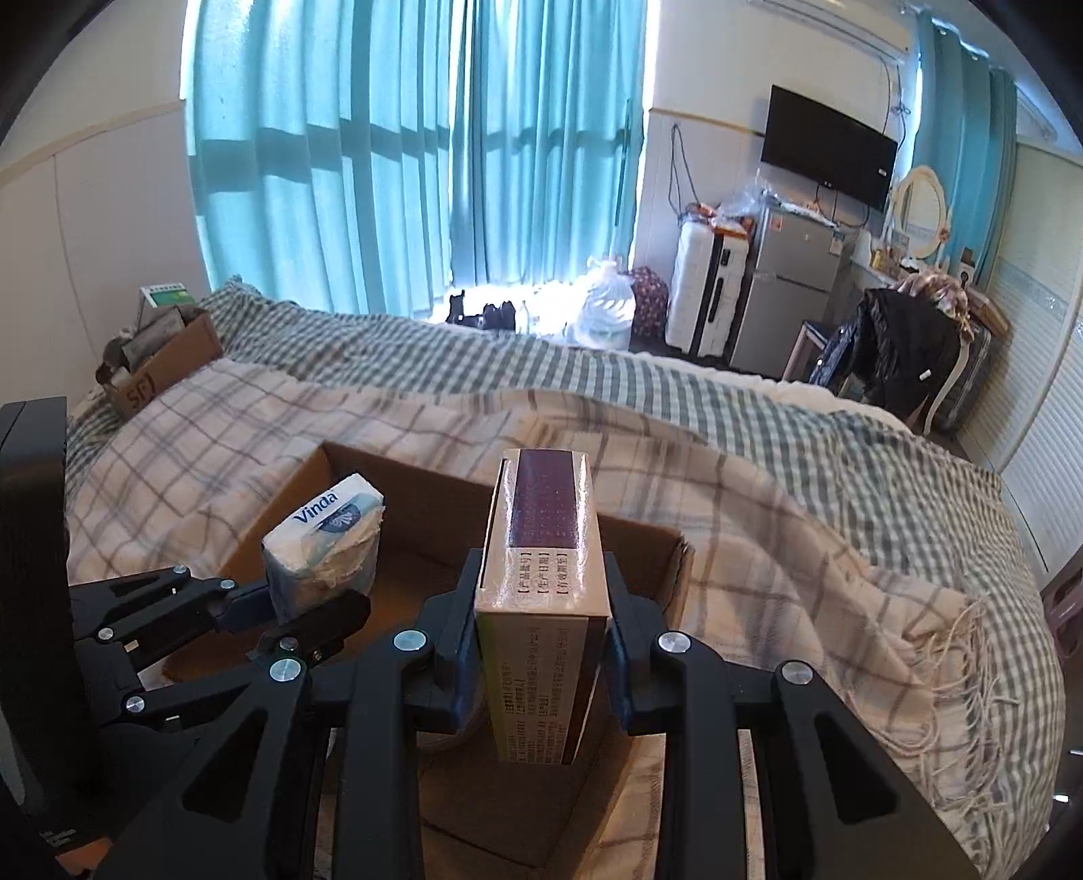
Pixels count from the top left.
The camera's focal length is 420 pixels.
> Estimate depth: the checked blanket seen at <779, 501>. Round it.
0.28 metres
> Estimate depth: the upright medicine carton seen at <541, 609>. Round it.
0.08 metres
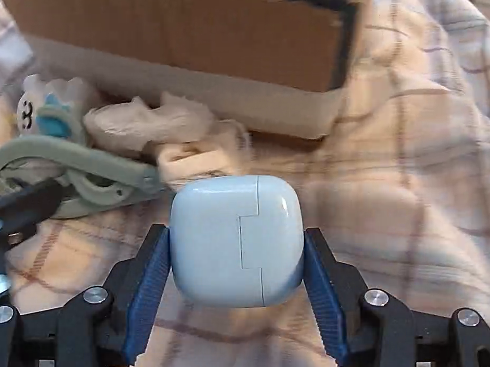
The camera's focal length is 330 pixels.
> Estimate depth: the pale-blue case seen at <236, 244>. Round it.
0.11 metres
